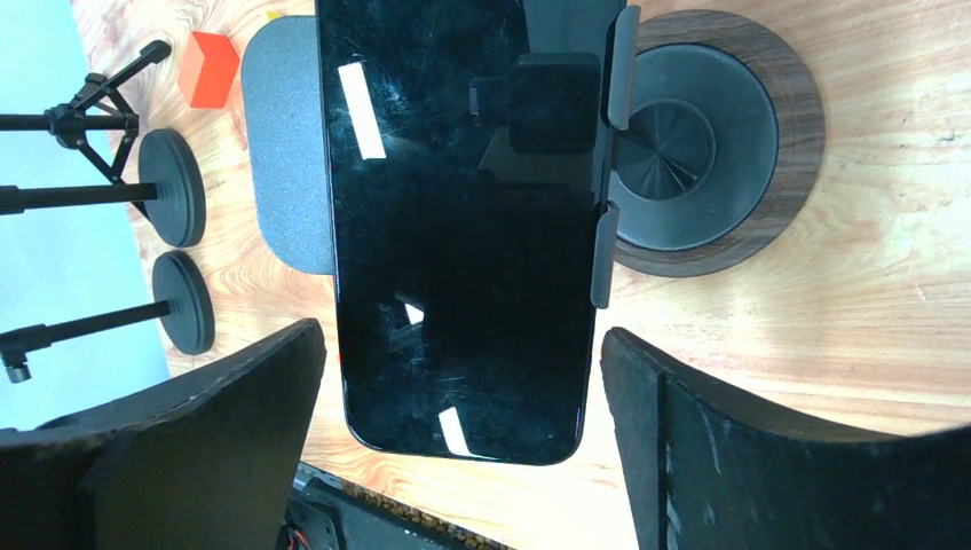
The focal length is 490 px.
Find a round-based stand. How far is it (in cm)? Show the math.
Position in the image: (166, 159)
Endpoints: (161, 128), (183, 247)
Size in the image = √((183 − 161)² + (247 − 128)²) = 121 px
Physical size ≈ 10.9 cm
Depth = focal length × physical size ÷ size in the image = 490 × 10.9 ÷ 121 = 44.1 cm
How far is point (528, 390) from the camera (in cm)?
12.2
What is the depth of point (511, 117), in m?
0.104
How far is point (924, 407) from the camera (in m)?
0.151
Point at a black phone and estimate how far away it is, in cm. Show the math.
Position in the image: (466, 134)
Endpoints: (334, 232), (594, 232)
Size in the image = 594 − 334 = 260 px
Physical size ≈ 6.0 cm
Depth = focal length × physical size ÷ size in the image = 490 × 6.0 ÷ 260 = 11.3 cm
